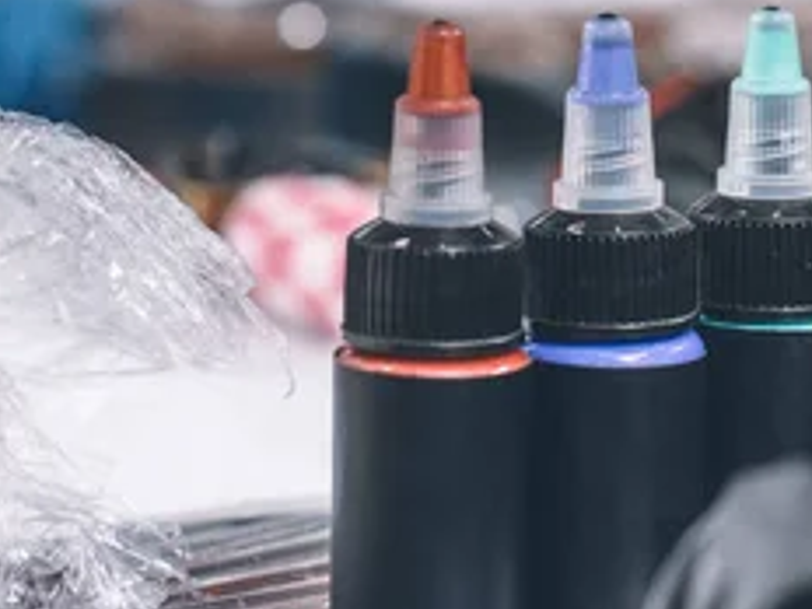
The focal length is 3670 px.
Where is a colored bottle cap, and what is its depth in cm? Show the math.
Position in the image: (439, 138)
Endpoints: (435, 225), (439, 22)
Size in the image = sqrt((439 - 435)^2 + (225 - 22)^2) = 203 px
Physical size ≈ 3.1 cm
Depth = focal length * physical size / size in the image = 3670 * 3.1 / 203 = 56.0 cm
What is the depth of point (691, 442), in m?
0.56
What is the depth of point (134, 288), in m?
0.58
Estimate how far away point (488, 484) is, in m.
0.56
